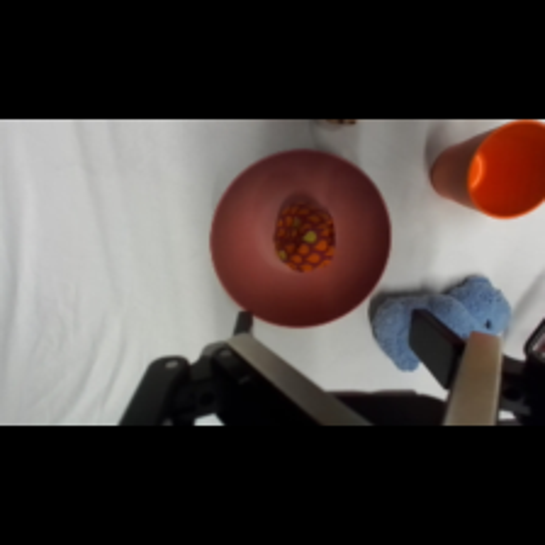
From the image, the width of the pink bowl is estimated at 17.0cm.
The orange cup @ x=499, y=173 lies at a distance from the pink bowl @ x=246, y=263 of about 27.1cm.
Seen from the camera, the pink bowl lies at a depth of 32.1cm.
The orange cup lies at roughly 29.3cm from the camera.
